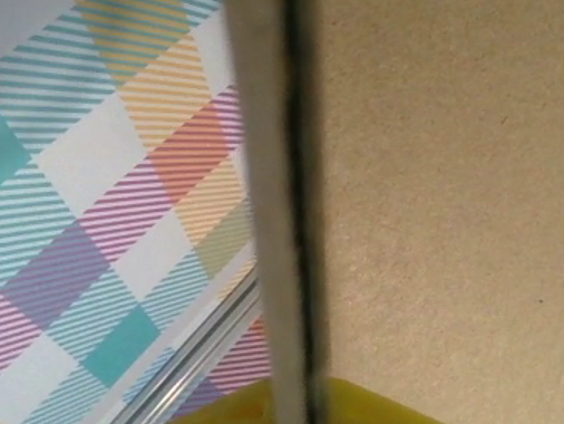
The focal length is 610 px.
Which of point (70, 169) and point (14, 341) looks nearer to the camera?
point (70, 169)

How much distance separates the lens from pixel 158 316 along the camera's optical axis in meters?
0.73

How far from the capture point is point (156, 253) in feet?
2.18

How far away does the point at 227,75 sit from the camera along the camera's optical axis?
23.69 inches

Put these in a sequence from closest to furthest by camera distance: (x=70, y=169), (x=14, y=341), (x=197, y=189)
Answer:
(x=70, y=169), (x=14, y=341), (x=197, y=189)

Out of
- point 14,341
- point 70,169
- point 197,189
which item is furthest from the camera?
point 197,189

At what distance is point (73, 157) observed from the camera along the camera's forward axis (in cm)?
50.1

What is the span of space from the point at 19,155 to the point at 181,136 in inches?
6.79

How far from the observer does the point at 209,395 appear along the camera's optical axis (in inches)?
31.84

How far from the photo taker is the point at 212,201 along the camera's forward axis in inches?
27.49

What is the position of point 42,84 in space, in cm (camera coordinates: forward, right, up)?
(44.2, -17.5, 9.4)

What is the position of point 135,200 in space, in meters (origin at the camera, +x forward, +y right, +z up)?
(0.591, -0.142, 0.012)

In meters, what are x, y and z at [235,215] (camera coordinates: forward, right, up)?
(0.753, -0.057, -0.004)

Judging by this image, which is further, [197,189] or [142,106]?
[197,189]

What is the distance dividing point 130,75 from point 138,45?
2.6cm

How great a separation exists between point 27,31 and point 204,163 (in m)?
0.27

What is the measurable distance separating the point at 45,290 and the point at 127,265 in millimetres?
96

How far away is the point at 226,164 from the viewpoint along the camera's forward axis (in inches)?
26.81

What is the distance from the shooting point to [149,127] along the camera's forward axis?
21.79 inches

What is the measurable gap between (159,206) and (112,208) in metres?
0.06

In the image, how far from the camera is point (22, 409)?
620mm

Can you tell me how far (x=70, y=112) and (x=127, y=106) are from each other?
0.06 m
